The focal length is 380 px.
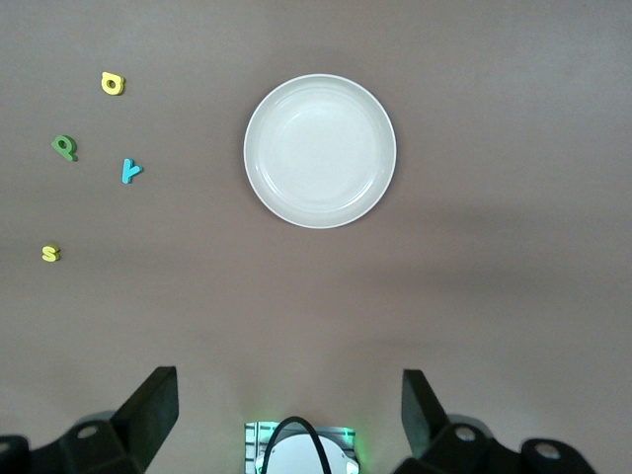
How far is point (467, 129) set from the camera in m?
0.506

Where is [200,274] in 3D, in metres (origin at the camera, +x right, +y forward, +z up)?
(-0.179, 0.582, -0.054)

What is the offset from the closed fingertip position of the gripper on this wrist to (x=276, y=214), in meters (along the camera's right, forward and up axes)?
(-0.049, 0.386, 0.094)

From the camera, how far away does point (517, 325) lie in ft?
1.975

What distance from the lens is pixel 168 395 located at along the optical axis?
14.3 centimetres

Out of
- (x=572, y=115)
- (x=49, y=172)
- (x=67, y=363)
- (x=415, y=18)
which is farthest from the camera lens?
(x=67, y=363)

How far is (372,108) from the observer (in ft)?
1.579

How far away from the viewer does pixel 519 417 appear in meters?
0.661

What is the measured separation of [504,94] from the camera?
1.612ft

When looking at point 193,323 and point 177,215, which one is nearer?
point 177,215

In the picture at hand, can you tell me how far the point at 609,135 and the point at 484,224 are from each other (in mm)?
196

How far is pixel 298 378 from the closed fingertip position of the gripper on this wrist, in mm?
511

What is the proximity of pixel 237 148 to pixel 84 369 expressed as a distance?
467 millimetres

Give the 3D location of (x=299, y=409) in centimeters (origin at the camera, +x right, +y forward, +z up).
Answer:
(-3.3, 66.4, -29.8)

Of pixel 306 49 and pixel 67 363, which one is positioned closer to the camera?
pixel 306 49

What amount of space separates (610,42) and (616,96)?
0.216ft

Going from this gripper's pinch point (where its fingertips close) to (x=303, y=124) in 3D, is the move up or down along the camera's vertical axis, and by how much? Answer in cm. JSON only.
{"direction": "up", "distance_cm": 20.9}

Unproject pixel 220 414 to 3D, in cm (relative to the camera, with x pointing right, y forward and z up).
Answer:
(-17.3, 67.0, -31.0)

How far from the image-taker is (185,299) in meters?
0.597

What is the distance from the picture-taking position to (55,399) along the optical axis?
26.18 inches

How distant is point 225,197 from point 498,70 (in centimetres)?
39.7

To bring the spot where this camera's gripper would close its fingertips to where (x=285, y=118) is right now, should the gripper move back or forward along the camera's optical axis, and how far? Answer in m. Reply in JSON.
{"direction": "forward", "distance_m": 0.337}

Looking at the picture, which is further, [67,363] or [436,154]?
[67,363]

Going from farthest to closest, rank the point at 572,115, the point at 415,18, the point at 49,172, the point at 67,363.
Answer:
the point at 67,363
the point at 49,172
the point at 572,115
the point at 415,18

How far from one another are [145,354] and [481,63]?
662 millimetres

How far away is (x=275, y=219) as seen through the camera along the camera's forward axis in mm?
552

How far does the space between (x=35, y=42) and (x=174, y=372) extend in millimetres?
533
